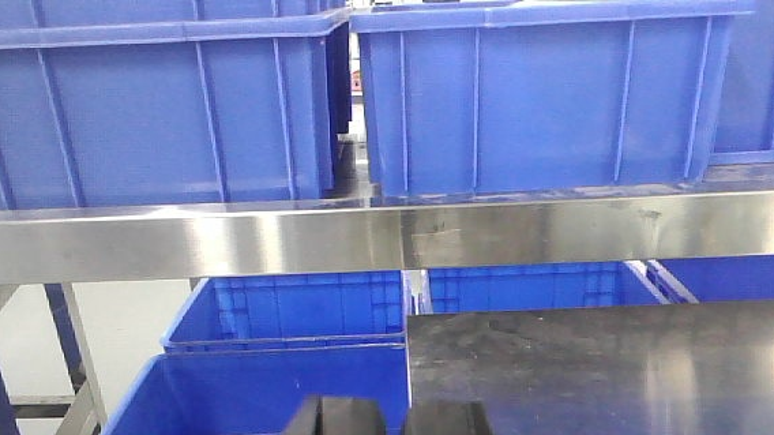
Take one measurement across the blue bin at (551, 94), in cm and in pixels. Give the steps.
True size: about 32.6 cm
Endpoints: (366, 101), (720, 88)
Size in the image = sqrt((720 - 366)^2 + (101 - 88)^2) = 354 px
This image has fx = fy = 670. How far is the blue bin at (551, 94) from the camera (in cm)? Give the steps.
Depth = focal length * true size / size in the image = 670 * 32.6 / 354 = 61.7 cm
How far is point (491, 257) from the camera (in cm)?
59.7
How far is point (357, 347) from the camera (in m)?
1.07
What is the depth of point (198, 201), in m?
0.63
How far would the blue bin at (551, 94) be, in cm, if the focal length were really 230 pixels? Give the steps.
Depth = focal length * true size / size in the image = 230 * 32.6 / 354 = 21.2 cm
